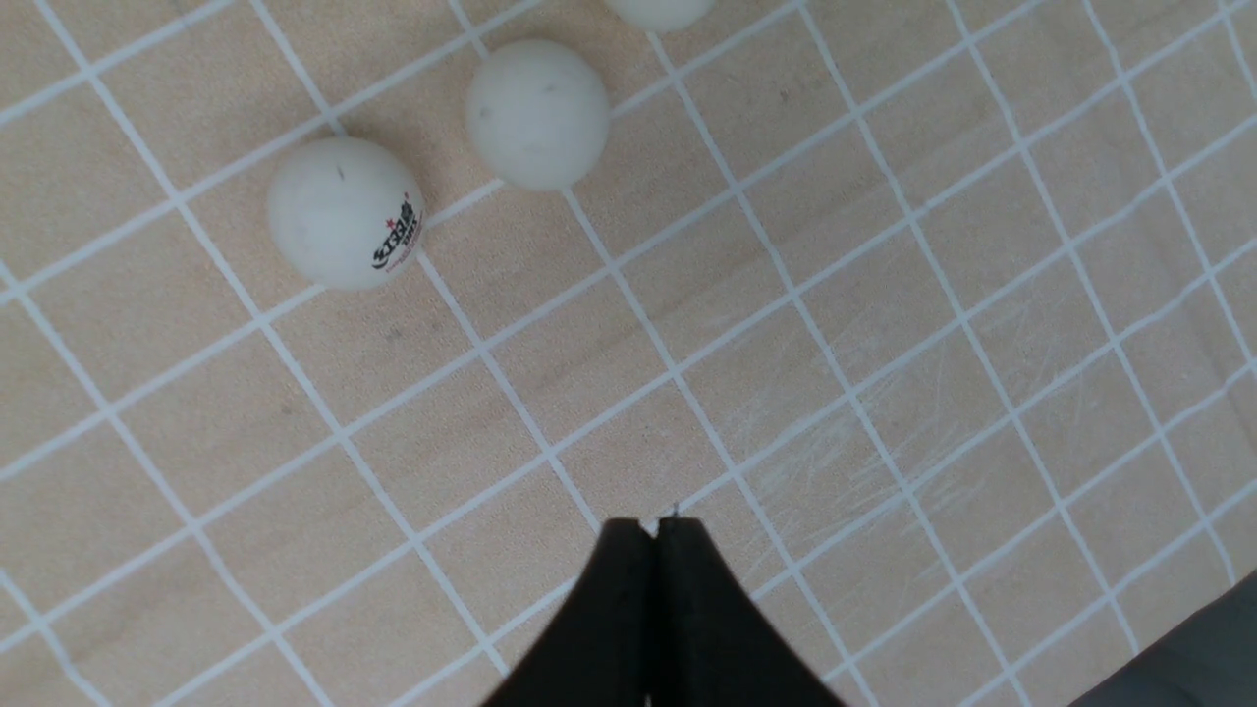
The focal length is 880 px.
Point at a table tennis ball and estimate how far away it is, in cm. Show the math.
Pixel: (342, 199)
Edge pixels: (268, 214), (424, 214)
Size in the image = 424 - 268 = 156 px
Real size: about 3.8 cm
Depth = focal length * real size / size in the image = 880 * 3.8 / 156 = 21.4 cm
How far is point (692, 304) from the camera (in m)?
0.283
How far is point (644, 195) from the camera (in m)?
0.277
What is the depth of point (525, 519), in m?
0.276
